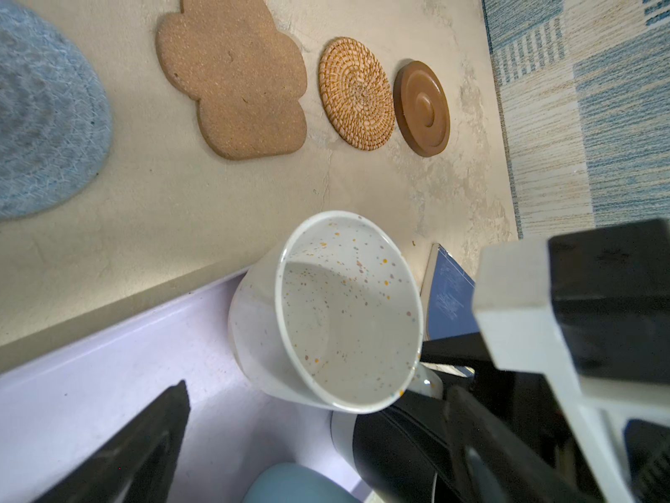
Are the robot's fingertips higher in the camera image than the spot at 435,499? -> Yes.
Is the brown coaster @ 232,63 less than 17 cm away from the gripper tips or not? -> No.
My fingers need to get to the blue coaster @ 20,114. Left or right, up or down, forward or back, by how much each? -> 14.6 cm left; 7.8 cm up; 9.2 cm forward.
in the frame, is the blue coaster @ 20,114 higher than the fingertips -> Yes.
